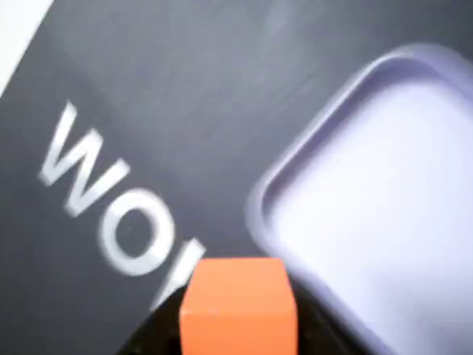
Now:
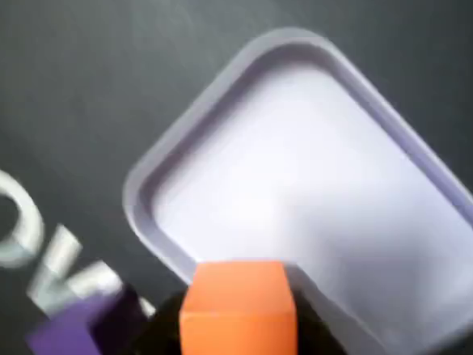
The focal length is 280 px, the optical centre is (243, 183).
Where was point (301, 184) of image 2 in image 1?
[398, 208]
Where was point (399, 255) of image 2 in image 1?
out of view
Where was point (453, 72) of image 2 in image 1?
out of view
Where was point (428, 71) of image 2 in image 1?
out of view
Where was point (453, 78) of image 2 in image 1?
out of view
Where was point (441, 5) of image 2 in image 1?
out of view
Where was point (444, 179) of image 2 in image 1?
out of view
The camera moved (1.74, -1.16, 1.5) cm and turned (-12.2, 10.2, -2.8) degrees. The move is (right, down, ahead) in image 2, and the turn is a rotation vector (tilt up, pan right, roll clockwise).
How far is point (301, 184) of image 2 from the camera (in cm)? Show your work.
Match in image 1: (398, 208)
Lens distortion: small
Without the rotation = (398, 208) rotated by (12.2, -10.2, 2.8) degrees = (338, 154)
Shift in x = 338 - 301 = 37 px
Pixels from centre = 338 - 243 = 95 px
Depth = (focal length * move right - pixels from centre * move ahead) / shift = (280 * 1.74 - 95 * 1.5) / 37 = (487.2 - 142.5) / 37 = 344.7 / 37 = 9.3 cm
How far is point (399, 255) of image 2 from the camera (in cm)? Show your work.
Match in image 1: out of view, so can't triangulate
Depth ~ 9.5 cm
